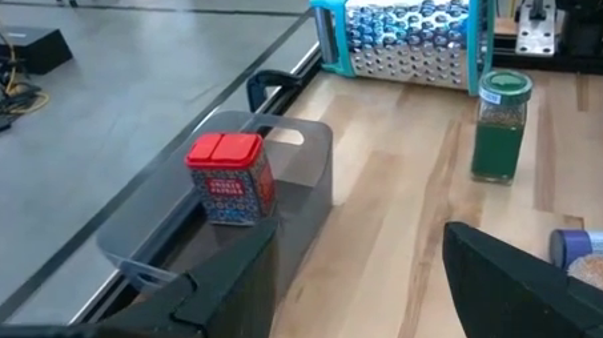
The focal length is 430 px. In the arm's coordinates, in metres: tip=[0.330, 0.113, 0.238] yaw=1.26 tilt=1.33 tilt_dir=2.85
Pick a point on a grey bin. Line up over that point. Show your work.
Grey bin: at (292, 159)
Where the gripper would land: below the image
Error right in the image ≈ -0.062 m
Error up in the image ≈ 0.302 m
Image right, in the arm's axes = (cos(yaw), sin(yaw)) = (cos(1.26), sin(1.26)) = (0.306, 0.952)
Image up, in the arm's axes = (-sin(yaw), cos(yaw)) = (-0.952, 0.306)
Move = error right × image right + error up × image up = -0.062 × (0.306, 0.952) + 0.302 × (-0.952, 0.306) = (-0.306, 0.033) m
Target = tip + move = (0.330, 0.113) + (-0.306, 0.033) = (0.024, 0.146) m
Distance to move = √((-0.306)² + 0.033²) = 0.308 m
Already lined up (within 0.02 m)? 0.308 ≥ 0.02, so no
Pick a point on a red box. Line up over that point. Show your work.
Red box: at (228, 178)
Where the gripper would land: below the image
Error right in the image ≈ -0.113 m
Error up in the image ≈ 0.239 m
Image right, in the arm's axes = (cos(yaw), sin(yaw)) = (cos(1.26), sin(1.26)) = (0.306, 0.952)
Image up, in the arm's axes = (-sin(yaw), cos(yaw)) = (-0.952, 0.306)
Move = error right × image right + error up × image up = -0.113 × (0.306, 0.952) + 0.239 × (-0.952, 0.306) = (-0.262, -0.034) m
Target = tip + move = (0.330, 0.113) + (-0.262, -0.034) = (0.068, 0.079) m
Distance to move = √((-0.262)² + (-0.034)²) = 0.264 m
Already lined up (within 0.02 m)? 0.264 ≥ 0.02, so no
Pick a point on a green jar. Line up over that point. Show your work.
Green jar: at (502, 125)
Where the gripper would land: below the image
Error right in the image ≈ 0.141 m
Error up in the image ≈ 0.267 m
Image right, in the arm's axes = (cos(yaw), sin(yaw)) = (cos(1.26), sin(1.26)) = (0.306, 0.952)
Image up, in the arm's axes = (-sin(yaw), cos(yaw)) = (-0.952, 0.306)
Move = error right × image right + error up × image up = 0.141 × (0.306, 0.952) + 0.267 × (-0.952, 0.306) = (-0.211, 0.216) m
Target = tip + move = (0.330, 0.113) + (-0.211, 0.216) = (0.119, 0.329) m
Distance to move = √((-0.211)² + 0.216²) = 0.302 m
Already lined up (within 0.02 m)? 0.302 ≥ 0.02, so no
